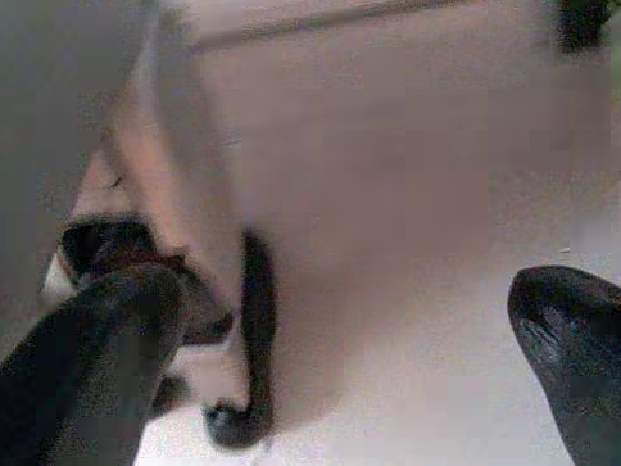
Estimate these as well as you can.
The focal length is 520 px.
How far from point column 53, row 358 is point column 435, row 313 (inches)? Tell me briefly.
Answer:
Somewhere around 19.0 in.
Range to point column 334, row 366 (inches)? Answer in a sentence.
Answer:
Point column 334, row 366 sits about 20.4 in away.
depth of point column 53, row 358
In inches, please. Tell me briefly.
Answer:
Close to 2.6 in.
